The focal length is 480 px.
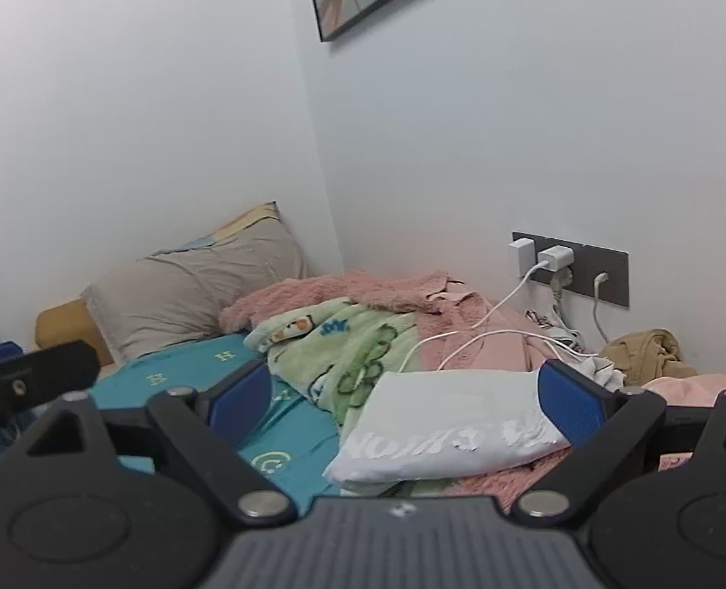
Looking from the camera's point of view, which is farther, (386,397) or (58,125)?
(58,125)

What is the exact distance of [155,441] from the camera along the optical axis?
0.086 m

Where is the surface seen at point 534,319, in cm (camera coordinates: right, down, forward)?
(29.1, 4.6, 77.9)

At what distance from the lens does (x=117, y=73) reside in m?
1.267

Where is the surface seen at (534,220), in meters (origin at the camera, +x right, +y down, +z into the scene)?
(0.286, -0.122, 0.760)

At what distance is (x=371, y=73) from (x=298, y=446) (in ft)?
2.816

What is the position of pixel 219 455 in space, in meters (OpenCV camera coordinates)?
(-0.023, 0.026, 0.072)

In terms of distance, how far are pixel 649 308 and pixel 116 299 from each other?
1299mm

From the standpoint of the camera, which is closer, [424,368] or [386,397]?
[386,397]

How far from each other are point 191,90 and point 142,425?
154.8cm

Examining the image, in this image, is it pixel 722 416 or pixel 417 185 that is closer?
pixel 722 416

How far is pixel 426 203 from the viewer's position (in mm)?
1055

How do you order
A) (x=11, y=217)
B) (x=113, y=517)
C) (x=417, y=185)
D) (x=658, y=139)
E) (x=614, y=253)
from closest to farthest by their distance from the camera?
(x=113, y=517) → (x=658, y=139) → (x=614, y=253) → (x=417, y=185) → (x=11, y=217)

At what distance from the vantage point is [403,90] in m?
0.984

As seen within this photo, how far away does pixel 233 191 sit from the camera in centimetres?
151.0

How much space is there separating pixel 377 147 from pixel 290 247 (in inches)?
17.86

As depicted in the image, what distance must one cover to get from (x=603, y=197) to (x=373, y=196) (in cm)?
77.1

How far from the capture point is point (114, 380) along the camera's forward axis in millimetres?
1130

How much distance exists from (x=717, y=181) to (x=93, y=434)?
0.605 m

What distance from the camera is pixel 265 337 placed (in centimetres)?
105.0

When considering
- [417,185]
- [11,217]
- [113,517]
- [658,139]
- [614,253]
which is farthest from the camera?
[11,217]

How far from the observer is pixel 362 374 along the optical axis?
77.7cm

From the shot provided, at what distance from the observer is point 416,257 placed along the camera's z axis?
1.195m
